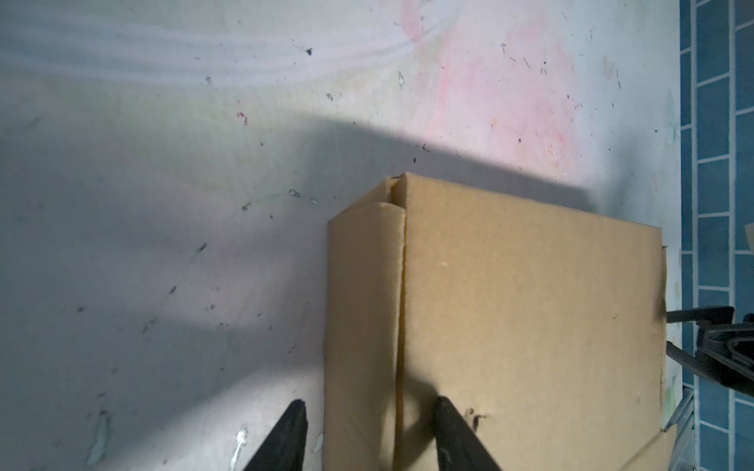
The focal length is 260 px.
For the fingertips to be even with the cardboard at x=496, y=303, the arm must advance 30 millimeters.
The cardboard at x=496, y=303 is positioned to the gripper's right.
